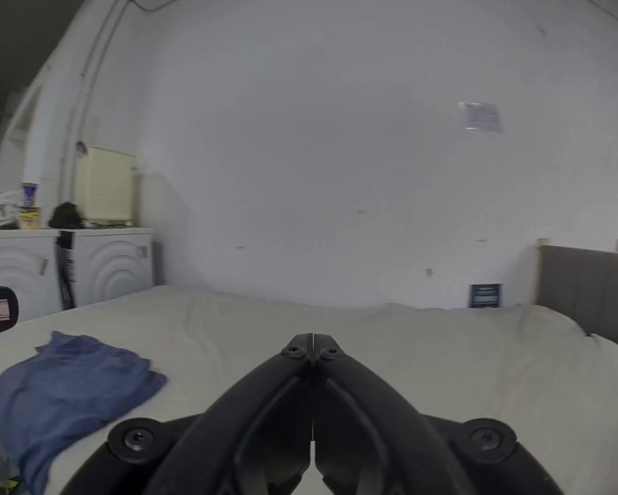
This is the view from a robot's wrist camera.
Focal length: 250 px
<question>how far behind the surface at column 501, row 109, depth-wise, is the surface at column 172, row 183?</question>
<answer>around 0.55 m</answer>
<question>how far behind the surface at column 322, row 129, depth-wise, is the surface at column 216, row 233?</question>
<answer>around 0.21 m</answer>
<question>Tell me how far into the scene the surface at column 199, row 99 sits, measured from the camera.</question>
<answer>around 1.38 m</answer>
<question>Can you estimate how far the surface at column 199, row 99 is from the surface at column 172, row 183?</question>
<answer>around 0.60 m</answer>
<question>Taking depth into account, what's the distance between the surface at column 501, row 109 and the surface at column 322, row 129?</question>
<answer>around 0.99 m</answer>
<question>distance camera the surface at column 475, row 167</question>
<answer>around 1.00 m</answer>
<question>Along the viewing direction, how far away is the surface at column 321, row 202?</question>
<answer>around 1.21 m</answer>
